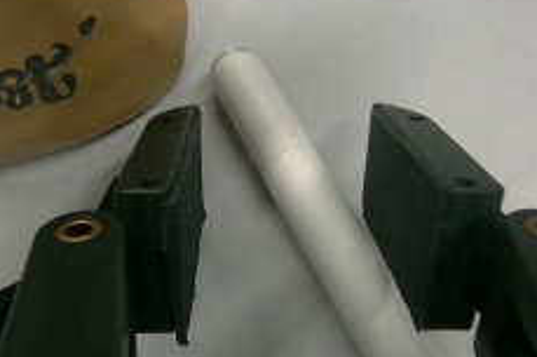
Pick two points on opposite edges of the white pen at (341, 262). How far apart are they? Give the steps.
Real span ≈ 1.2 cm
Edges: (318, 276), (373, 245)
Span in pixels = √((373 − 318)² + (276 − 245)²) = 63 px
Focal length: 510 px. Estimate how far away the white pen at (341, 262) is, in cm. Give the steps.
Depth = focal length × real span / span in pixels = 510 × 1.2 / 63 = 9.7 cm
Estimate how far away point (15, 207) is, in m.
0.111
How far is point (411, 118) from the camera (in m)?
0.092
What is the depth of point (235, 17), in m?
0.131
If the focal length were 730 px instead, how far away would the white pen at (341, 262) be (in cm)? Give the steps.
Depth = focal length × real span / span in pixels = 730 × 1.2 / 63 = 13.9 cm
